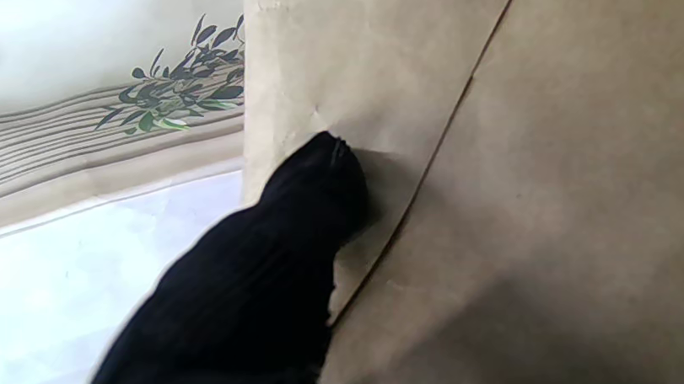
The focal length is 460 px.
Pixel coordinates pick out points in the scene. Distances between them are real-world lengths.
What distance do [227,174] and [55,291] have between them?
25.2cm

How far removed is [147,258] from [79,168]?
23.3 cm

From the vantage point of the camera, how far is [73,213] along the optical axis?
0.674 meters

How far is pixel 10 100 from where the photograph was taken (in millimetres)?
907

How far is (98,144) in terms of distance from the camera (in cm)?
75.8

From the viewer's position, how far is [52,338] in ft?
1.848

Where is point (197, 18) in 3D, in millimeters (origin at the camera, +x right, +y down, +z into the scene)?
(-274, -333, 916)

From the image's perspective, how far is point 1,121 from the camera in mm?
868

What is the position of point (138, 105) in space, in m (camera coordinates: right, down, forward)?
(-0.338, -0.145, 0.808)

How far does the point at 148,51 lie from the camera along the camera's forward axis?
2.988ft

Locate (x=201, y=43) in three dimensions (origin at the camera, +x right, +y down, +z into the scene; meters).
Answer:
(-0.259, -0.277, 0.887)

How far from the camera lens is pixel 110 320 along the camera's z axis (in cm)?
55.7

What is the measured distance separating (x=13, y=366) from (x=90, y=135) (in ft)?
1.206

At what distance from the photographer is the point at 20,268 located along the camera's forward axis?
0.639m

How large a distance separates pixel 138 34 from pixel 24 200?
396 millimetres

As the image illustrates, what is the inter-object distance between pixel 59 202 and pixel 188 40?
14.98 inches

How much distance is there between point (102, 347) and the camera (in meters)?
0.539
